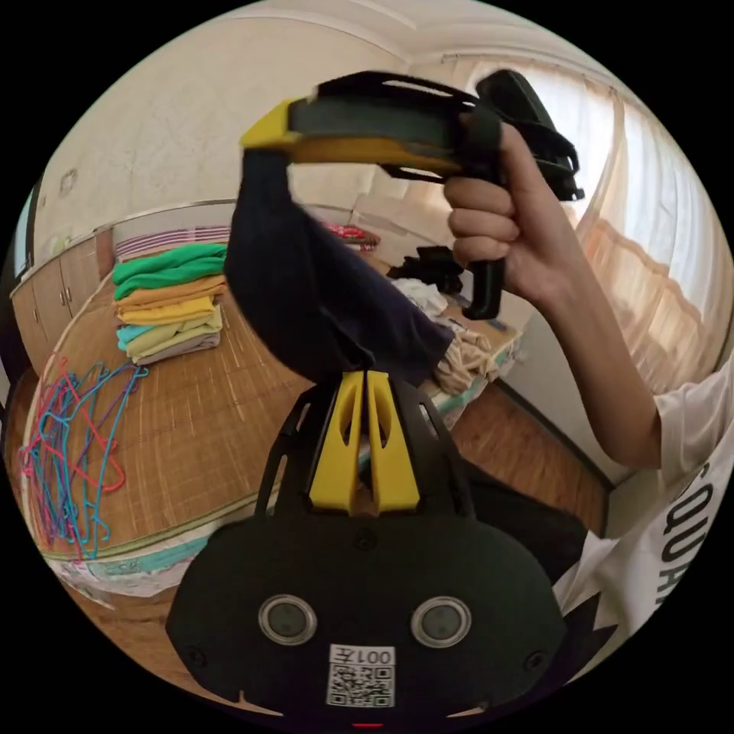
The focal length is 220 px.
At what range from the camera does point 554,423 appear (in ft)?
4.208

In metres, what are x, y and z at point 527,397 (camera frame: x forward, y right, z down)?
(1.408, 1.220, 0.207)

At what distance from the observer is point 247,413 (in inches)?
13.55

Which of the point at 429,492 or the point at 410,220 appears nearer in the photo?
the point at 429,492

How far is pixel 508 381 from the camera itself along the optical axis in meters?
1.486

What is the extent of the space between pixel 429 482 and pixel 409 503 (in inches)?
0.40

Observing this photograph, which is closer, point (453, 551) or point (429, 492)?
point (453, 551)

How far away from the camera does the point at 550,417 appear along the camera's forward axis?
1.300 meters

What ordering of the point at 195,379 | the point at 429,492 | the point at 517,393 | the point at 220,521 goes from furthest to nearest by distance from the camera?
the point at 517,393 → the point at 195,379 → the point at 220,521 → the point at 429,492

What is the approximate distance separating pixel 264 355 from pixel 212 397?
163 millimetres

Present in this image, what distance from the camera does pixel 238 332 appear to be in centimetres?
51.7

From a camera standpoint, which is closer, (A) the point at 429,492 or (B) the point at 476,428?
(A) the point at 429,492

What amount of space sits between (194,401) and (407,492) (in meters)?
0.439

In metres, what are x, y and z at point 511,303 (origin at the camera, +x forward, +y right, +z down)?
(1.158, 0.899, -0.435)

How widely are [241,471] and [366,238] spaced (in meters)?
1.973

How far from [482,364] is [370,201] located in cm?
205.8

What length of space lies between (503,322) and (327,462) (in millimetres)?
1425

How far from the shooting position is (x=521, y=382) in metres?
1.408

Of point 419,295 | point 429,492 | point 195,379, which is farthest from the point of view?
point 419,295

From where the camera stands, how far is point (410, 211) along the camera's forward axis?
149.2cm

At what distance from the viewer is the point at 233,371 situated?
0.411m

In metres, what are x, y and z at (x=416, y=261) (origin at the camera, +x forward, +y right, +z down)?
(1.282, 0.296, -0.721)

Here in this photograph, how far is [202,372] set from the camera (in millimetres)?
385
